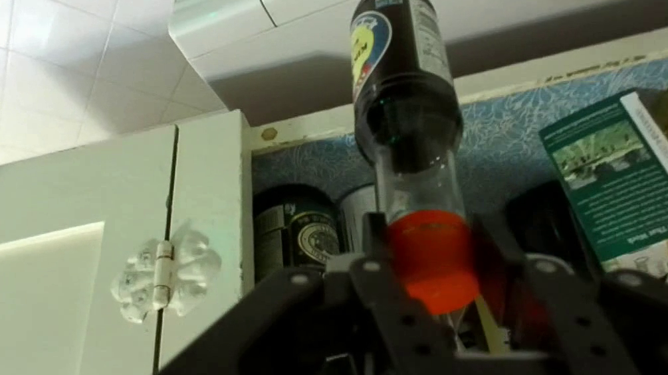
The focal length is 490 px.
- The dark jar located at (x=298, y=229) or the surface at (x=63, y=267): which one is nearer the camera?
= surface at (x=63, y=267)
- Distance of the surface at (x=382, y=30) from the lens in m? Digits only.
= 0.229
- Answer this for the image: the surface at (x=100, y=207) closer to the camera than the surface at (x=133, y=14)? Return a boolean.
= true
